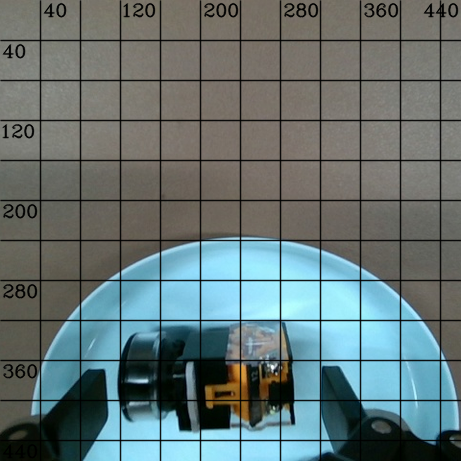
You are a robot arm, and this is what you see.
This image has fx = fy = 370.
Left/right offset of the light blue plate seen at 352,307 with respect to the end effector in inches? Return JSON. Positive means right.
{"right_in": 2.4}
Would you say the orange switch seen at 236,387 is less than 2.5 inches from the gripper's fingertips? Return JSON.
{"value": true}
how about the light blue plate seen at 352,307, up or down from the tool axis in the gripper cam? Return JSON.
{"value": "up"}
